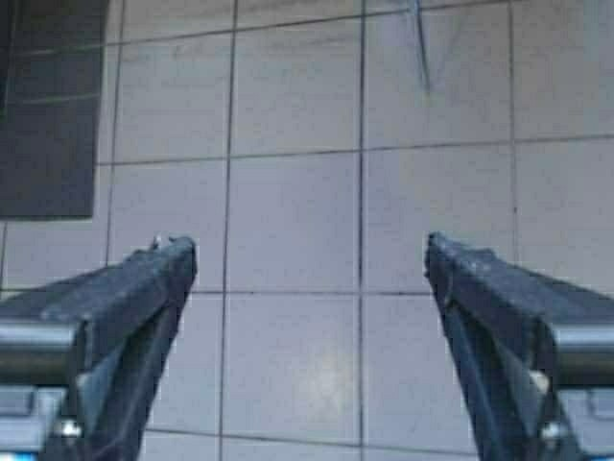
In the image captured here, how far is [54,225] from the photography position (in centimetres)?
138.1

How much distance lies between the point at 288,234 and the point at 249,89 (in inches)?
12.70

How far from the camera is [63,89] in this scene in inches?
55.92

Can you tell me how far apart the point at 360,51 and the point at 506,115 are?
0.32 m

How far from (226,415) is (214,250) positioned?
1.076 feet

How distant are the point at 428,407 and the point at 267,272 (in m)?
0.40

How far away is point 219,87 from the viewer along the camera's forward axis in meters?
1.32

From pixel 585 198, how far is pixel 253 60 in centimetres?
71.7

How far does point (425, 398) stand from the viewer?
110.9 centimetres

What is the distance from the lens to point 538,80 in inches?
44.94

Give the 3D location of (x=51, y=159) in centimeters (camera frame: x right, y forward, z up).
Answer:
(-63.4, 140.3, 12.7)

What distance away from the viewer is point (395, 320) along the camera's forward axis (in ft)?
3.76

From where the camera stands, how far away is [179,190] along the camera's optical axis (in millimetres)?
1307

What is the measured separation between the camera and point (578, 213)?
3.515 feet

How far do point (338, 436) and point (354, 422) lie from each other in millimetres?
42

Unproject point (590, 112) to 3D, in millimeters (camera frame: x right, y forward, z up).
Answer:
(464, 1102, 184)

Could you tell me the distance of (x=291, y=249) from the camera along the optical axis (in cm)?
122.4

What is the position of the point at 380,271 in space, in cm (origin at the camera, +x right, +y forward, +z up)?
(9.3, 116.9, -10.5)
